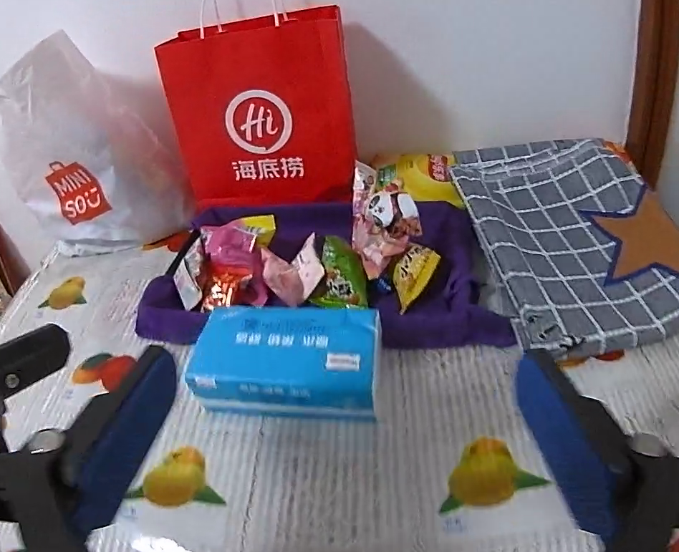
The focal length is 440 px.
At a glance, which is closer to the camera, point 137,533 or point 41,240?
point 137,533

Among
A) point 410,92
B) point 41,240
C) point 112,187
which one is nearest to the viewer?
point 112,187

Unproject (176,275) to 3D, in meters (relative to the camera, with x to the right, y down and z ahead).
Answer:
(-0.185, 0.002, 0.481)

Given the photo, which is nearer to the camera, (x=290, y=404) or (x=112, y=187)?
(x=290, y=404)

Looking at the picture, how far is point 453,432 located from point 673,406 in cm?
20.8

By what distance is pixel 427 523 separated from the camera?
27.6cm

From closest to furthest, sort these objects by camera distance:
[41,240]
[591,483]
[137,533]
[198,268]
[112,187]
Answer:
1. [591,483]
2. [137,533]
3. [198,268]
4. [112,187]
5. [41,240]

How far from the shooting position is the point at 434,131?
0.619 metres

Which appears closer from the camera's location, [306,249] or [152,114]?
[306,249]

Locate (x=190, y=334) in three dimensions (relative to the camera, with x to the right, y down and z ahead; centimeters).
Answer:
(-15.2, 6.2, 43.4)

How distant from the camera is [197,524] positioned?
288 millimetres

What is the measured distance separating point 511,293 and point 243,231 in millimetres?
291

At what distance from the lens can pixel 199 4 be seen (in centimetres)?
50.1

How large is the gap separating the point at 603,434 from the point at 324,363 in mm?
272

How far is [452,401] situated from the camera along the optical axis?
0.361m

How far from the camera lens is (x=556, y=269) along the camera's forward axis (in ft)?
1.403

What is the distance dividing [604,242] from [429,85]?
0.322m

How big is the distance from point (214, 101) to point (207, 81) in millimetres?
27

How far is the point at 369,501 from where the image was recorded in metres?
0.298

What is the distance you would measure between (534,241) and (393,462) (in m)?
0.292

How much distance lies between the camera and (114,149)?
496 mm

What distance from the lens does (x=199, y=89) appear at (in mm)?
481

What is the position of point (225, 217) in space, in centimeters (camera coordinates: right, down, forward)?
(-15.6, -7.8, 58.6)
